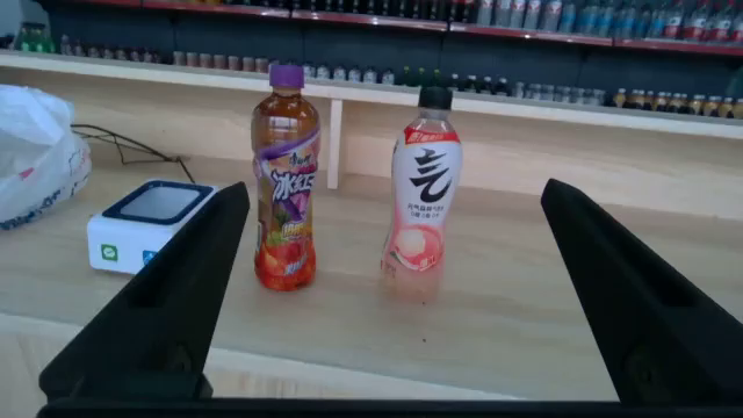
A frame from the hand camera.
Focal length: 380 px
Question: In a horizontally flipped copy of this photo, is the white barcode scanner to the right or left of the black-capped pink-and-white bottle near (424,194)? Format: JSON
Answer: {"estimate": "right"}

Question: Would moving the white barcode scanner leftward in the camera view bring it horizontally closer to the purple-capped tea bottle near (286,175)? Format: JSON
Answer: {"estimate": "no"}

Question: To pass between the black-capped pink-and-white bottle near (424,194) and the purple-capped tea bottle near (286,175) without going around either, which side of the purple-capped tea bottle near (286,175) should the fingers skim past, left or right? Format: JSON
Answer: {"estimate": "right"}

